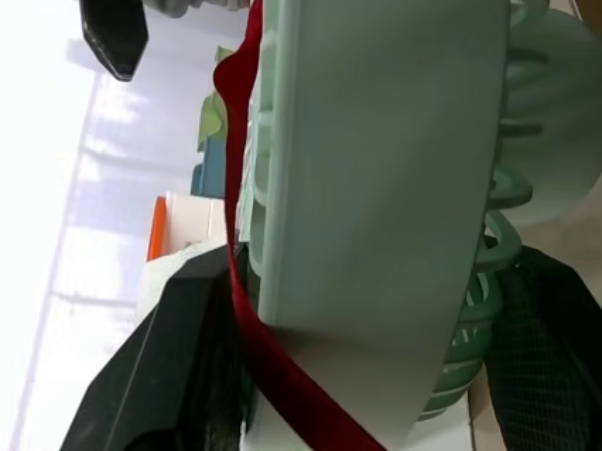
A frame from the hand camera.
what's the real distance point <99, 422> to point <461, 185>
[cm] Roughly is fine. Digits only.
5
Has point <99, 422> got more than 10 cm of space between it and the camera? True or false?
False.
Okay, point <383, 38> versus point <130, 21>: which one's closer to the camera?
point <383, 38>
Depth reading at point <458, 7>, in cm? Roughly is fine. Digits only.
6
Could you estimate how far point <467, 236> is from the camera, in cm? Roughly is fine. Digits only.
6
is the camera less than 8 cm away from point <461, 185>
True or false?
True.
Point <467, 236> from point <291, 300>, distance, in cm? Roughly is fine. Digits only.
2
